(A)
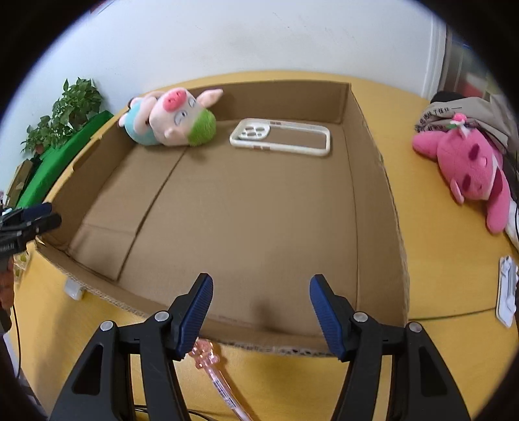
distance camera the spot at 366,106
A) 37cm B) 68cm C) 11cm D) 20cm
A

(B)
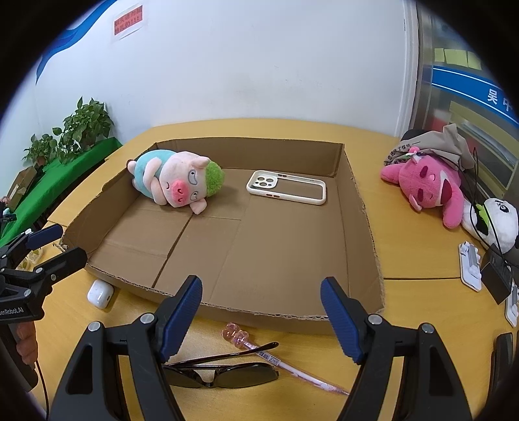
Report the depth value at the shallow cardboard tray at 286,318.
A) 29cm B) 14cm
B

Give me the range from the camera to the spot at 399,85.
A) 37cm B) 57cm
B

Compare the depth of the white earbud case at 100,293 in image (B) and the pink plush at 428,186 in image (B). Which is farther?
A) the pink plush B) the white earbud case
A

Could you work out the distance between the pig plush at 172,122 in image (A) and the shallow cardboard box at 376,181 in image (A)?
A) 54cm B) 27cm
B

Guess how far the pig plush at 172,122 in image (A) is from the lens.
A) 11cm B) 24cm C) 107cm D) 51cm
B

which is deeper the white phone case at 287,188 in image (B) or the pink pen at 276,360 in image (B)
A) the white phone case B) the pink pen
A

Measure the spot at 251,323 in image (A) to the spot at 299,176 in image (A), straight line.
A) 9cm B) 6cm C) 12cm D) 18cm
D

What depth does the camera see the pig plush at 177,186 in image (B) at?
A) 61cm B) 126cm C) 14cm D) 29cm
D

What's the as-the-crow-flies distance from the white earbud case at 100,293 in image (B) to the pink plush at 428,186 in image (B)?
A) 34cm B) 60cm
B

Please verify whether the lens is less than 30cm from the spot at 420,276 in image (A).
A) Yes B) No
A

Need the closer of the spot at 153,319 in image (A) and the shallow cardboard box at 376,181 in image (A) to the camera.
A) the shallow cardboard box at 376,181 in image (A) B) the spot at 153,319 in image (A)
B

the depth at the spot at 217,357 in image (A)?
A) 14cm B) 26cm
A

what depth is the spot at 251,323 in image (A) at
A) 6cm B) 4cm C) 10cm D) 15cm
D

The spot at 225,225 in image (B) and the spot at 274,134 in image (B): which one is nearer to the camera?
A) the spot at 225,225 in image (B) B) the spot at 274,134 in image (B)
A

